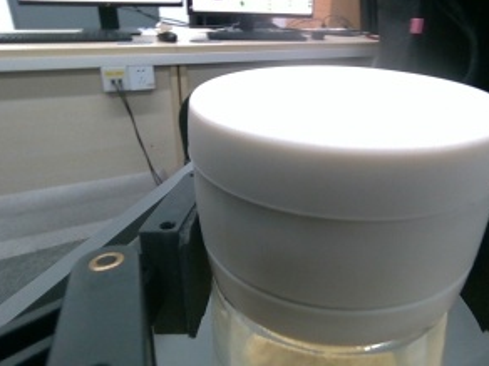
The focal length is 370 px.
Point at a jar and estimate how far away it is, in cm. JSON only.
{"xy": [350, 191], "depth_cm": 5.2}
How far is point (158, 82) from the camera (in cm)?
139.1
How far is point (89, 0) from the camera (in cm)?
147.8
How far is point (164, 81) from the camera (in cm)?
139.7
